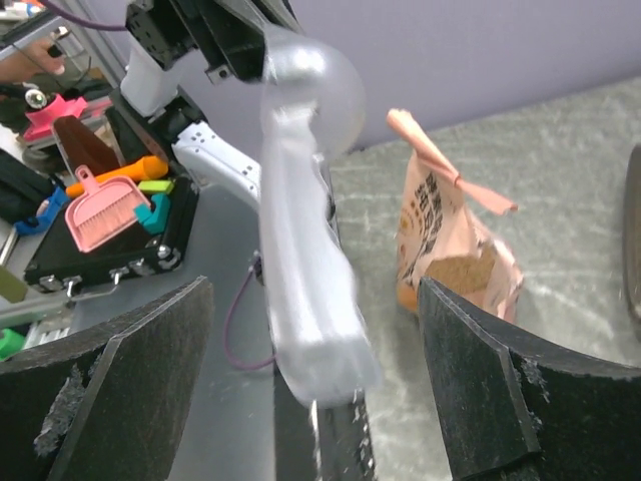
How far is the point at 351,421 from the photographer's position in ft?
1.577

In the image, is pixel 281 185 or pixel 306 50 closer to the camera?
pixel 281 185

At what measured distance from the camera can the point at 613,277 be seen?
51.5cm

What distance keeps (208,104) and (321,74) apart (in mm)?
647

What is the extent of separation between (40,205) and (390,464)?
258.8 centimetres

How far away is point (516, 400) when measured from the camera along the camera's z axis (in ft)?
0.232

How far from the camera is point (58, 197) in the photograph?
230.0cm

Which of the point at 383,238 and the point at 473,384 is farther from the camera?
the point at 383,238

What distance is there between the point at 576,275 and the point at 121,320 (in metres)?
0.580

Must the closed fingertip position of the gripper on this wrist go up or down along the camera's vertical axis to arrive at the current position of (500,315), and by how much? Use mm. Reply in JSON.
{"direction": "down", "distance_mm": 54}

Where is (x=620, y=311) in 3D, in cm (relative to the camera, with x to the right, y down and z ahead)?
(36.5, 9.1, 48.5)

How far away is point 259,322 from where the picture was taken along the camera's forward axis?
601 millimetres

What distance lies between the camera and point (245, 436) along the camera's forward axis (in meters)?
0.497

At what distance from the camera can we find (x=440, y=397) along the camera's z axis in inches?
4.71

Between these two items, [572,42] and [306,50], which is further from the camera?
[572,42]

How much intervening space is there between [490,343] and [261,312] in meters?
0.551

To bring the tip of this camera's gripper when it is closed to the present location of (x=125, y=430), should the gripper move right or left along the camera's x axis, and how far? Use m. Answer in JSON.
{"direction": "left", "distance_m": 0.040}

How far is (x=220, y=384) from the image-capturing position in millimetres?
551

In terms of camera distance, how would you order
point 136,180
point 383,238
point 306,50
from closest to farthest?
point 306,50 → point 383,238 → point 136,180

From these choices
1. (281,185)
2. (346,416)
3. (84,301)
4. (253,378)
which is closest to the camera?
(281,185)

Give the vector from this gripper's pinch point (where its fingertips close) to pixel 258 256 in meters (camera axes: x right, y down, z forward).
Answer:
(-0.114, 0.012, 0.535)

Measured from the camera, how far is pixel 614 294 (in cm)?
50.0

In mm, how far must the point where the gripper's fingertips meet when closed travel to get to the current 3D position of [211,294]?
39

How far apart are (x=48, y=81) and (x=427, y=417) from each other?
1347mm

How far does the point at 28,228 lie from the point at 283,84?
2.775 m

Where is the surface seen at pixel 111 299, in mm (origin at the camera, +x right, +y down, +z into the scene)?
(-393, 110, 709)

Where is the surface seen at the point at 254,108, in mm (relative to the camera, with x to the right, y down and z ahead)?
(-141, -250, 758)
